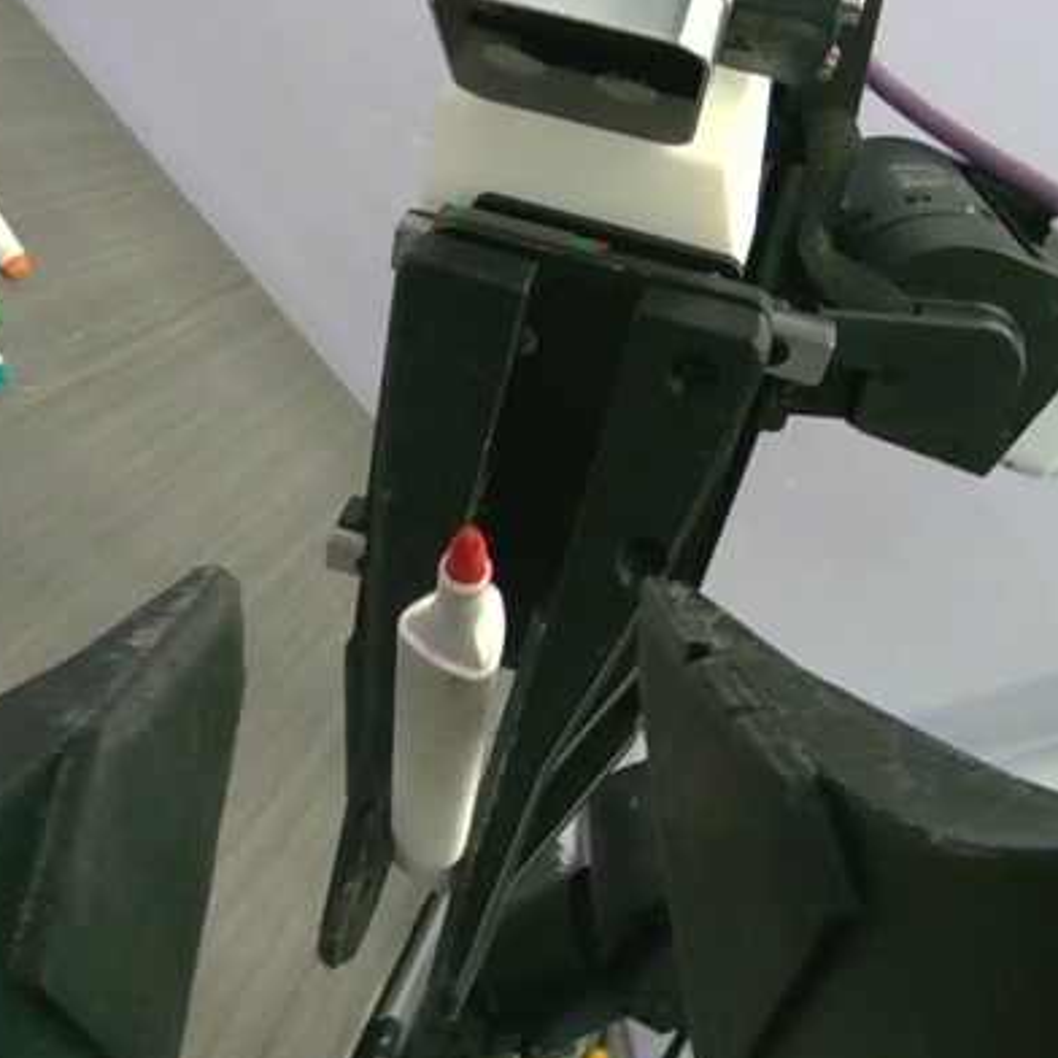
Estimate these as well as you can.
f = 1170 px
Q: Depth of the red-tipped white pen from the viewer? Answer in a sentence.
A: I'd estimate 0.16 meters.
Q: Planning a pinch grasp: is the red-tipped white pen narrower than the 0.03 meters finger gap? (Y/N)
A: Y.
